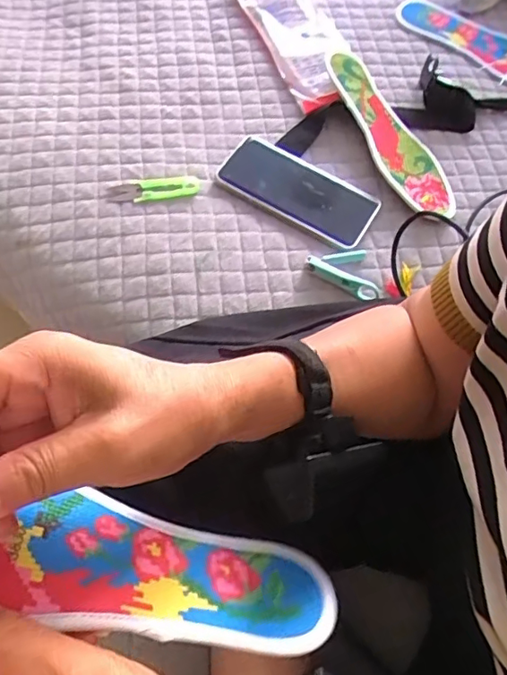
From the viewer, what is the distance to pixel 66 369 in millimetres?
203

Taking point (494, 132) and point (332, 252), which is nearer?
point (332, 252)

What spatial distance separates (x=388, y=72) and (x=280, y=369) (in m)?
0.554

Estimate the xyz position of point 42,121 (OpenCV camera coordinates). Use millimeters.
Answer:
(-231, -237, 594)

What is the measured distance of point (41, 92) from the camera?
617mm

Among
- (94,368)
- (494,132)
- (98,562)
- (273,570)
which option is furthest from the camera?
(494,132)

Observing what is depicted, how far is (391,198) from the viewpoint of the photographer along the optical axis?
1.921 ft

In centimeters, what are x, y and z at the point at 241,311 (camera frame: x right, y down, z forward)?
(-1.1, -2.5, 51.0)

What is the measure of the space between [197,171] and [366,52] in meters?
0.305

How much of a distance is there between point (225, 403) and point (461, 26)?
0.731m

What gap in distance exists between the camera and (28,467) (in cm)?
19.4

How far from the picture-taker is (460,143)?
634 millimetres

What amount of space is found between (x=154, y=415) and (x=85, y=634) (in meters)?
0.099

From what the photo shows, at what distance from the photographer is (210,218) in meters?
0.550

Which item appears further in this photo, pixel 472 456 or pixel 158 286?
pixel 158 286

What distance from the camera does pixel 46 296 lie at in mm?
526

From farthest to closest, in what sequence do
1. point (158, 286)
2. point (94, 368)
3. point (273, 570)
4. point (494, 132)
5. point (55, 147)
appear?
point (494, 132)
point (55, 147)
point (158, 286)
point (273, 570)
point (94, 368)

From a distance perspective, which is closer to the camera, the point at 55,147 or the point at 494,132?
the point at 55,147

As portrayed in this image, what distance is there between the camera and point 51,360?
0.202 m

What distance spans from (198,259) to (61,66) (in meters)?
0.332

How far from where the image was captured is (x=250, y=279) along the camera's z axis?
52.3cm

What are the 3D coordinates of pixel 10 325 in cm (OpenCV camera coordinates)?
(-47.9, -2.4, 106.9)

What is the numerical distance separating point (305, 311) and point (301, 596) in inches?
10.44
